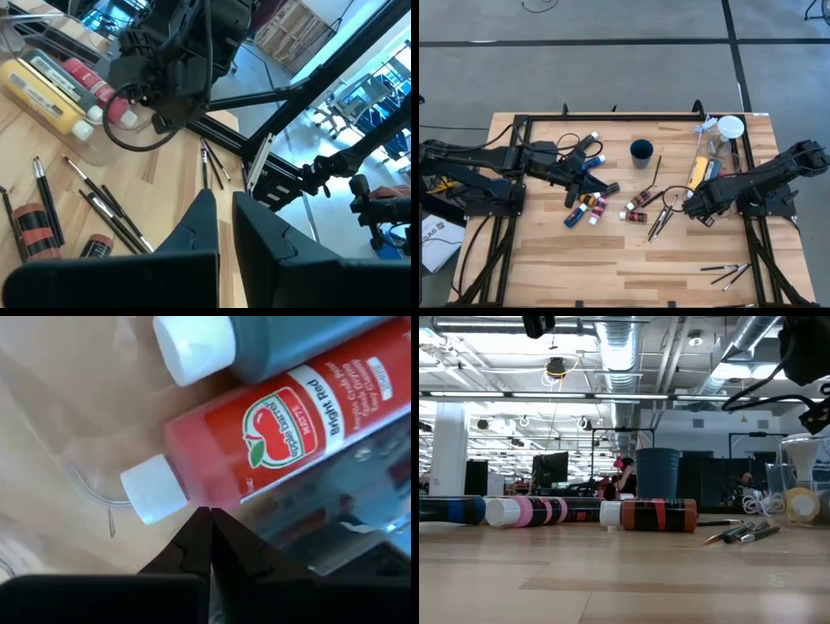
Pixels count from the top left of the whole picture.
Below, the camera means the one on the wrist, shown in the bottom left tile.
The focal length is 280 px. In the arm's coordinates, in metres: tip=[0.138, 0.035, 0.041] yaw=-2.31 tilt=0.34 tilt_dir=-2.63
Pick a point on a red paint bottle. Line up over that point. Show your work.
Red paint bottle: pixel (296, 424)
Where the gripper would land: (195, 496)
Offset right in the picture ≈ 0.039 m
Offset up in the picture ≈ 0.031 m
Picture right, in the arm's axes = (cos(yaw), sin(yaw)) = (cos(-2.31), sin(-2.31)) = (-0.674, -0.739)
Picture up, in the arm's axes = (-sin(yaw), cos(yaw)) = (0.739, -0.674)
Move = offset right × picture right + offset up × picture up = 0.039 × (-0.674, -0.739) + 0.031 × (0.739, -0.674) = (-0.003, -0.050) m
Target = tip + move = (0.138, 0.035) + (-0.003, -0.050) = (0.135, -0.015) m
Distance to move = √((-0.003)² + (-0.050)²) = 0.050 m
Lined up already (within 0.02 m)? 0.050 ≥ 0.02, so no
